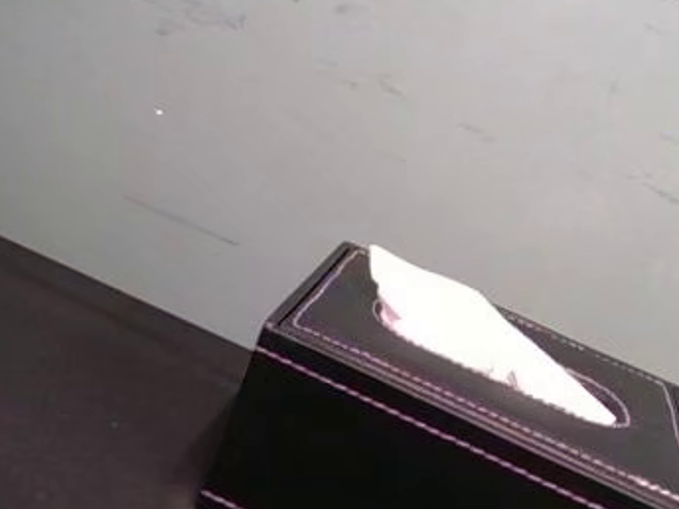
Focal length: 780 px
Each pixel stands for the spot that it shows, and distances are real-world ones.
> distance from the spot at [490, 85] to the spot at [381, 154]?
The spot at [490, 85] and the spot at [381, 154] are 0.100 metres apart.
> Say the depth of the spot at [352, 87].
Relative to the camera, the spot at [352, 87] sits at a depth of 0.661 metres.
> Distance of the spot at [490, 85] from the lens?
The distance between the lens and the spot at [490, 85] is 0.635 metres.
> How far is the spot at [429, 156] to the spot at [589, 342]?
The real-world distance between the spot at [429, 156] and the spot at [589, 342] is approximately 0.205 metres.
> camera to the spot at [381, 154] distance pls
The distance from the camera to the spot at [381, 154] comes out to 0.669 metres.
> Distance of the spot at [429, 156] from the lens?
The camera depth at the spot at [429, 156] is 0.660 metres.
